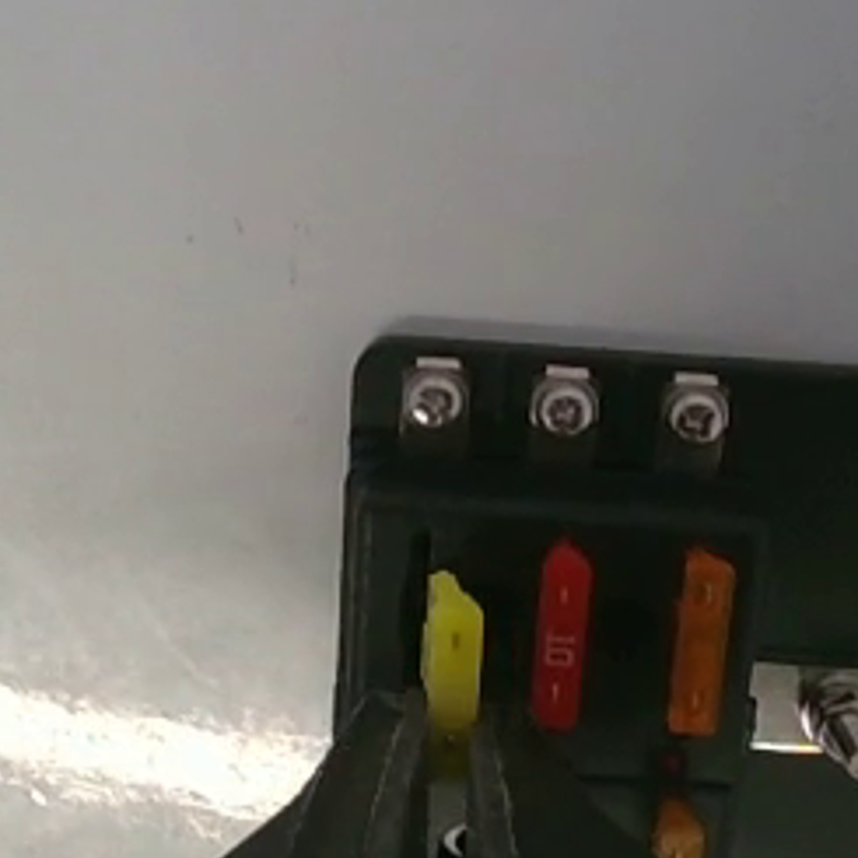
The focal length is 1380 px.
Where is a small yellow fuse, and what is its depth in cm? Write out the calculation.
Location: (450, 621)
Opposite edges: (451, 576), (451, 737)
Apparent size = 737 - 576 = 161 px
Real size ~ 1.7 cm
Distance from the camera = focal length * real size / apparent size = 1380 * 1.7 / 161 = 14.6 cm
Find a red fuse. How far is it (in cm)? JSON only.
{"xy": [569, 579], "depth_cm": 15.3}
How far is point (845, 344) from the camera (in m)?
0.168
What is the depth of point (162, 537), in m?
0.176
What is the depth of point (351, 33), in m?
0.158
